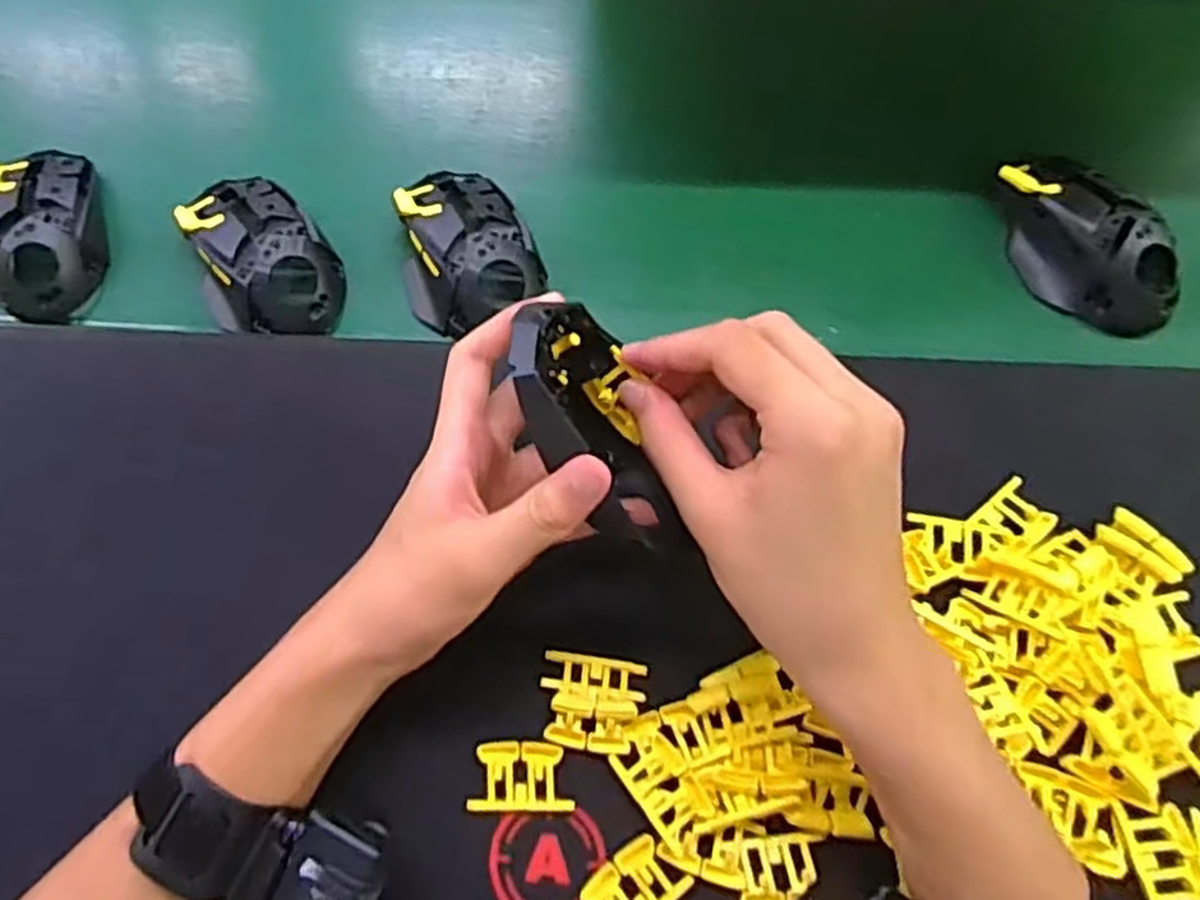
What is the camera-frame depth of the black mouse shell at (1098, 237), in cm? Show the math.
Edges: (997, 196), (1179, 288)
Real size across the view ≈ 11.1 cm
Size in the image = √((1179 - 997)² + (288 - 196)²) = 204 px
Focal length ≈ 860 px
Depth = focal length · real size / size in the image = 860 · 11.1 / 204 = 46.8 cm
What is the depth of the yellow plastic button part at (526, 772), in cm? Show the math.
Edges: (465, 805), (574, 805)
Real size across the view ≈ 4.6 cm
Size in the image = 574 - 465 = 109 px
Depth = focal length · real size / size in the image = 860 · 4.6 / 109 = 36.3 cm
